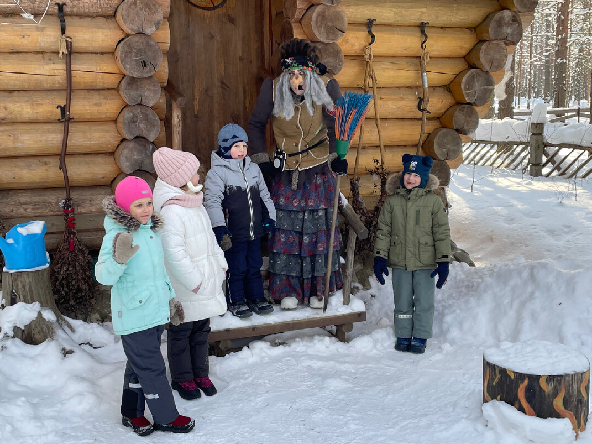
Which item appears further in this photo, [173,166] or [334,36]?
[334,36]

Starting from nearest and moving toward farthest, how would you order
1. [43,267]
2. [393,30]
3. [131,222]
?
[131,222]
[43,267]
[393,30]

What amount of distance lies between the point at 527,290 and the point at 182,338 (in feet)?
9.45

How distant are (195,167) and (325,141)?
5.00ft

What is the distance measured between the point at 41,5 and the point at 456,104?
412cm

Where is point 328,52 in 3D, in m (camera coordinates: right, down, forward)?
(0.28, -1.51, 5.24)

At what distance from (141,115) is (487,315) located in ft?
10.7

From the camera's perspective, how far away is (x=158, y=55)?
4.63 m

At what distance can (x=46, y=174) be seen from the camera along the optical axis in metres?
4.96

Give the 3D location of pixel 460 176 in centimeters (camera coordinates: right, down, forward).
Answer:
(355, -98, 1275)

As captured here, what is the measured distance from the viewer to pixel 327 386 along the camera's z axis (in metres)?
3.94

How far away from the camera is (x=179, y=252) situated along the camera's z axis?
11.6 ft

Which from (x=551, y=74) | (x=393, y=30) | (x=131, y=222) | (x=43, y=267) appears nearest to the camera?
(x=131, y=222)

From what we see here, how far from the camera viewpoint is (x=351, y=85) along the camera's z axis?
5.88 m

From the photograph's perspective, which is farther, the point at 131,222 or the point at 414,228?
the point at 414,228

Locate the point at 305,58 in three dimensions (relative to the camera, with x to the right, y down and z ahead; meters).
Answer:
(0.08, -1.31, 4.69)

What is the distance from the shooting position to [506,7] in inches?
240

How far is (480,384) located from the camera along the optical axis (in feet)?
12.8

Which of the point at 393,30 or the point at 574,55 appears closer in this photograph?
the point at 393,30

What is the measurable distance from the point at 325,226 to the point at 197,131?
2.09m

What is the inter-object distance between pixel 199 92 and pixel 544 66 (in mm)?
36065

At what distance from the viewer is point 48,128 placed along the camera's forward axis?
4857mm

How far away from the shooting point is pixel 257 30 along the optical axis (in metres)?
6.32
